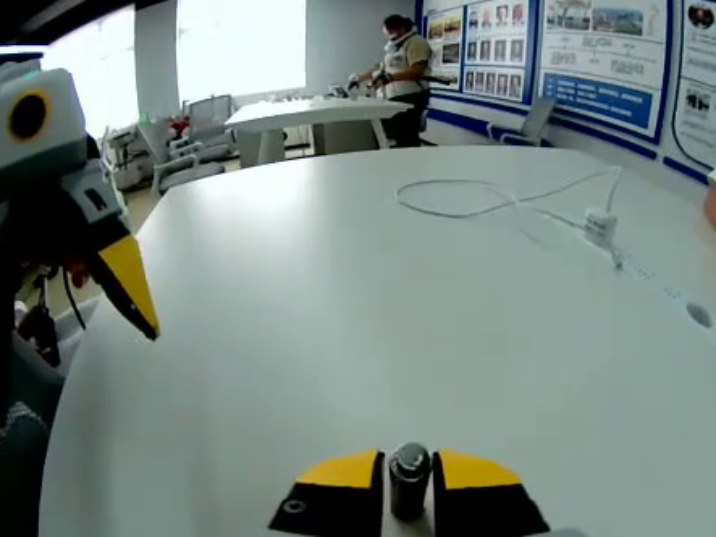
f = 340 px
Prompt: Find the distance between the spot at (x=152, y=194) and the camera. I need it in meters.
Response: about 3.600 meters

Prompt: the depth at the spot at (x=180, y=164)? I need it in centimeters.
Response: about 207.8 centimeters

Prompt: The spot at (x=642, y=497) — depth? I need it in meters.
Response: about 0.102 meters

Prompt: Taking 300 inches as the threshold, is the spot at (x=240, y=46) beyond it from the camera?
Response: no

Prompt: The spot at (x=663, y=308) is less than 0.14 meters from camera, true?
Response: no

